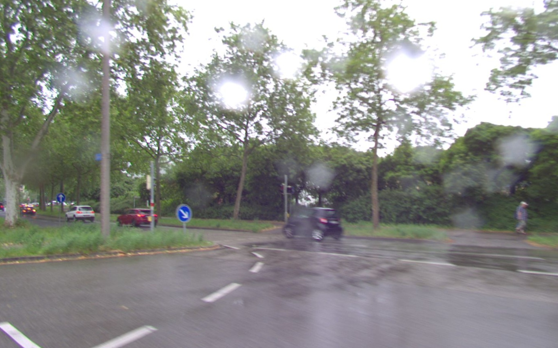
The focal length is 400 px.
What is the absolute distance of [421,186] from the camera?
26556mm

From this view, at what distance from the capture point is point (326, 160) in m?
33.3

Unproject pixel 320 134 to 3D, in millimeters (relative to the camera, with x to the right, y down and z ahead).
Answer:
(2799, -2577, 27166)

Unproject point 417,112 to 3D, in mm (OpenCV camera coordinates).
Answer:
(6787, -2945, 19494)

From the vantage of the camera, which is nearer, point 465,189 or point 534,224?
point 534,224

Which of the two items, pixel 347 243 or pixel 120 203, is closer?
pixel 347 243

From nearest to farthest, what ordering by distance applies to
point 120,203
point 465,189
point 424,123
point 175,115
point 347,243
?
point 347,243, point 424,123, point 465,189, point 175,115, point 120,203

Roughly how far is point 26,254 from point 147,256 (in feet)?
10.6

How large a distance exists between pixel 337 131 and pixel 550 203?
40.5 ft

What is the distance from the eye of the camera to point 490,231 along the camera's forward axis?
2113 centimetres

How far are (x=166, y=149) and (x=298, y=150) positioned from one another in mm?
12162

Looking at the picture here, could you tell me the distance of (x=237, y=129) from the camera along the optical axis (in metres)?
26.6

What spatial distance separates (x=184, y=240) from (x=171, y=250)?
0.63 metres

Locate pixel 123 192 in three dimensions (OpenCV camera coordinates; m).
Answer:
(-29.59, 3.62, 79.47)

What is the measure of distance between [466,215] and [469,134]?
4845 millimetres

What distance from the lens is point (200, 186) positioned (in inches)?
1747

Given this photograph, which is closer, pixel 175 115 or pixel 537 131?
pixel 537 131

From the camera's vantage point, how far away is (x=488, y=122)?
24560mm

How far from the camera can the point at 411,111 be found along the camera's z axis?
22563 mm

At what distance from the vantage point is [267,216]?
35.3 m

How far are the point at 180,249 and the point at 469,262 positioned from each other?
17027 millimetres

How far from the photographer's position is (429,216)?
24.9 metres

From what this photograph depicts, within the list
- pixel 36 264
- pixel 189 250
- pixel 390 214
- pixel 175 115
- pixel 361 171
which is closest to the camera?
pixel 36 264
